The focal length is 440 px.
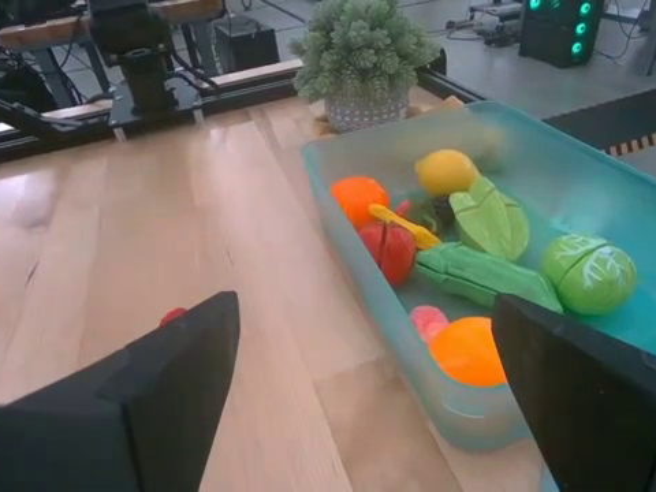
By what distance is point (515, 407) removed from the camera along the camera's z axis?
7.62 inches

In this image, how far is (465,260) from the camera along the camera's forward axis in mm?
288

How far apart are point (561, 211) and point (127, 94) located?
61.9 cm

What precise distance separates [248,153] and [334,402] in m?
0.352

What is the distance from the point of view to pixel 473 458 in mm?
220

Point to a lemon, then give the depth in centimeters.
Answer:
(446, 172), 36.8 centimeters

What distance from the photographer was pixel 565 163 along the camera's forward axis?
344 millimetres

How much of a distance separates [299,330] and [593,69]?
3.737m

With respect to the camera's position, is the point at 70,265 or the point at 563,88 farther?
the point at 563,88

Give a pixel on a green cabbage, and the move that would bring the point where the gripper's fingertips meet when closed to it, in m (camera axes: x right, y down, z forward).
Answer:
(588, 274), offset (0.138, -0.002, 0.142)

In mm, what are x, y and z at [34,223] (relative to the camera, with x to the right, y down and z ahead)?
(-300, -23, 450)

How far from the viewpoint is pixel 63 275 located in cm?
37.5

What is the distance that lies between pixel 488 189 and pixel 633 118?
2739mm

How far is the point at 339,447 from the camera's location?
0.232m

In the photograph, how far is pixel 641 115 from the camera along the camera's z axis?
2.463m

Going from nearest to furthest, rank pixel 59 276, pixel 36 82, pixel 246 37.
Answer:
pixel 59 276, pixel 36 82, pixel 246 37

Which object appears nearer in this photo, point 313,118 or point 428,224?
point 428,224

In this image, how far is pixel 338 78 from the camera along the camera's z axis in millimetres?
439

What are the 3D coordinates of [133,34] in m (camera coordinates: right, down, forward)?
(-0.239, -0.259, 0.538)
